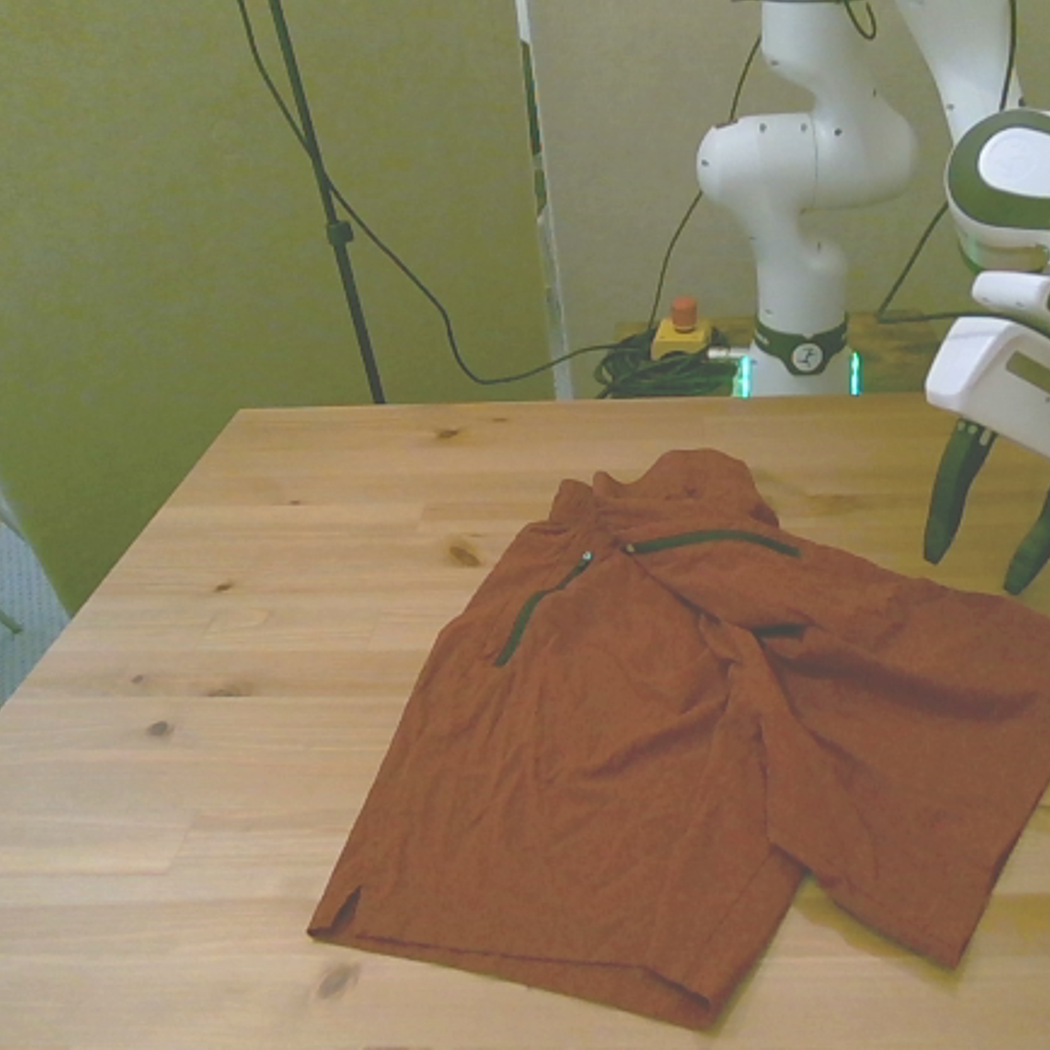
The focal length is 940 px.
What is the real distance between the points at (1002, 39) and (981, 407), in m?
0.341
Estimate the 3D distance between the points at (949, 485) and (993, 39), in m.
0.379
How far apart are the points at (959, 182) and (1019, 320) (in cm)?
12.0
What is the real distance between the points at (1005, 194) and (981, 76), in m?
0.190
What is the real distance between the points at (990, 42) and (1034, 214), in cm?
21.1
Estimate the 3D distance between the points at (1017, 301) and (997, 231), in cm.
7.8
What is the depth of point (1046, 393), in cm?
64.5
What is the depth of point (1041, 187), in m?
0.633
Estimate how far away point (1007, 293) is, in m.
0.619
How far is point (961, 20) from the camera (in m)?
0.750
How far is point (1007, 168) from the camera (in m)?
0.644
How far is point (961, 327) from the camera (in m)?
0.633
